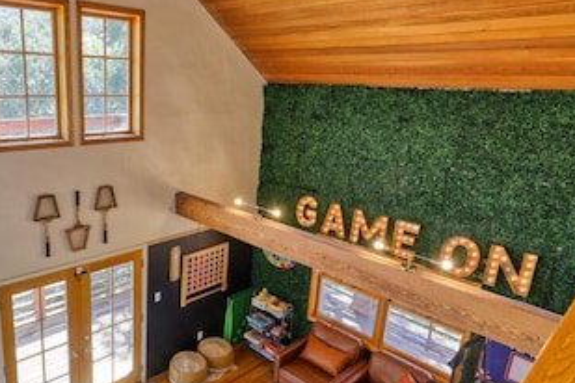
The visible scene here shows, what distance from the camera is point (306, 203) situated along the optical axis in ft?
20.7

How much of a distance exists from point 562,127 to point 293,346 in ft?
12.1

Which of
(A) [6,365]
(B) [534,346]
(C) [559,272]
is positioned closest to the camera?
(B) [534,346]

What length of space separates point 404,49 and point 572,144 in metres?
1.61

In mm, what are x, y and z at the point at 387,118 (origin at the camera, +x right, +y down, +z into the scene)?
(1016, -815, 5559)

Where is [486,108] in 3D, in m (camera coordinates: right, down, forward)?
(1.78, -0.79, 4.99)

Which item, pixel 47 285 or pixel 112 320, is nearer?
pixel 47 285

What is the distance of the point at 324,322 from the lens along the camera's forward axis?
254 inches

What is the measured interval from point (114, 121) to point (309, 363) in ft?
12.6

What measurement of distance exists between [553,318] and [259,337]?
416cm

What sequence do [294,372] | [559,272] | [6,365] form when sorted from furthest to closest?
[294,372] > [559,272] > [6,365]

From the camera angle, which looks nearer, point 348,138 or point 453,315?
point 453,315

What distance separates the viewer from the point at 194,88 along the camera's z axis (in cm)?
528

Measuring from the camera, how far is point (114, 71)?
14.6 ft

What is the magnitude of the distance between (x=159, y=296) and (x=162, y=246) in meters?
0.67

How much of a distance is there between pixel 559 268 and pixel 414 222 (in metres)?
1.30

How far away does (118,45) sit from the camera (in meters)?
4.46

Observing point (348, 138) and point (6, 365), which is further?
point (348, 138)

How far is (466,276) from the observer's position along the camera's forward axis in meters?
5.26

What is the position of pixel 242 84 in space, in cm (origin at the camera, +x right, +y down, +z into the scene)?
(-64, -138, 600)

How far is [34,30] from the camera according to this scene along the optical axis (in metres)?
3.74

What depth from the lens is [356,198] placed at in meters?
5.92

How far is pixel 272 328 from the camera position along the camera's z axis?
666cm
